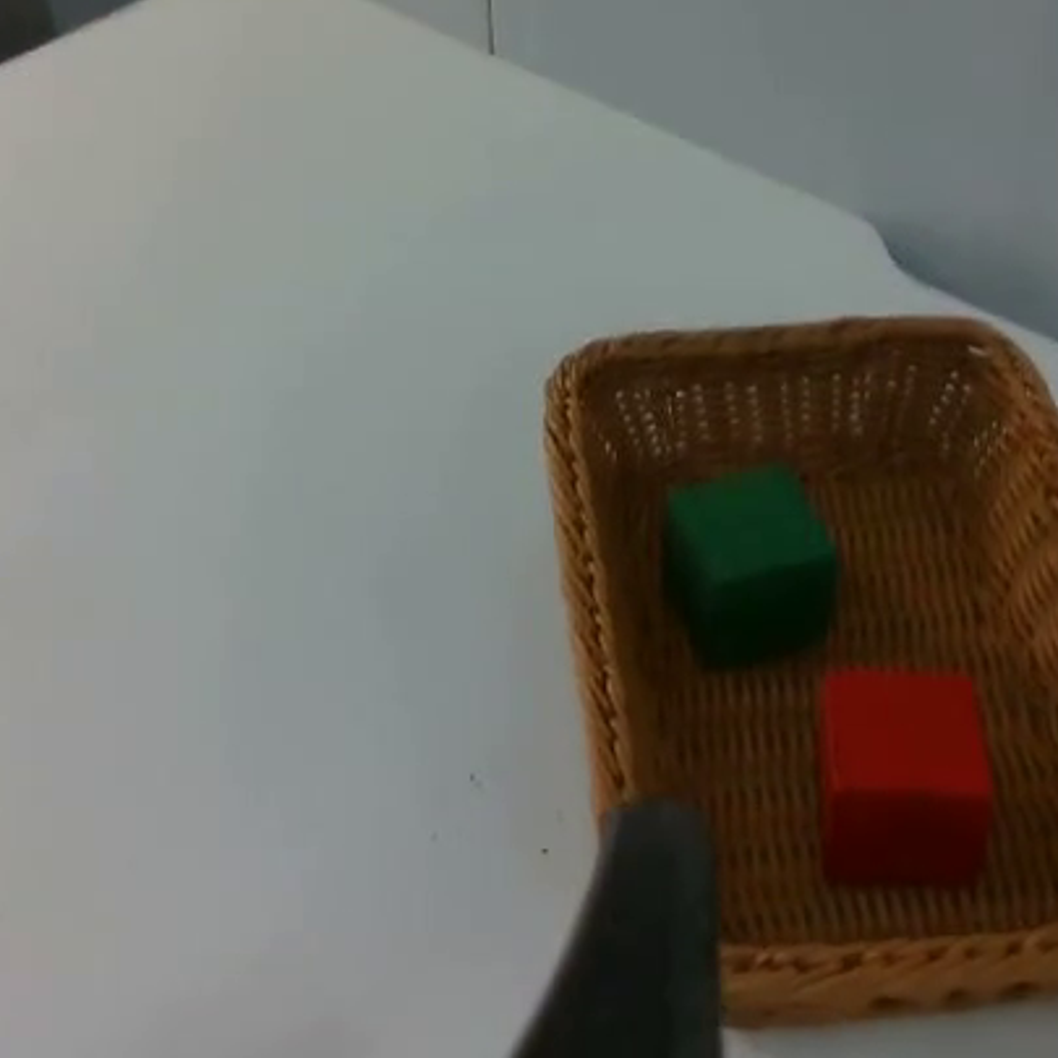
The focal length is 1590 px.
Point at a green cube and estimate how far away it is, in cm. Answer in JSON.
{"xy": [748, 547], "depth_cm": 56.2}
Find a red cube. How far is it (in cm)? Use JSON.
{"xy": [905, 758], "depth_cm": 49.2}
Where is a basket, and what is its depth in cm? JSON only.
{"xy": [928, 442], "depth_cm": 65.9}
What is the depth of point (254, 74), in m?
0.94
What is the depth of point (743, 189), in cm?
83.8
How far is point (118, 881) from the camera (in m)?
0.54
